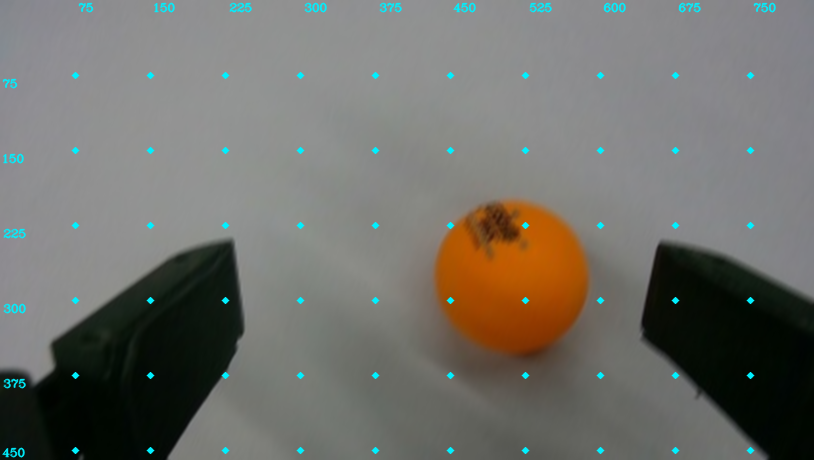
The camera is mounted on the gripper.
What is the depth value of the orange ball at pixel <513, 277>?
9.5cm

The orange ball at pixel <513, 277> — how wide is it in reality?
3.8cm

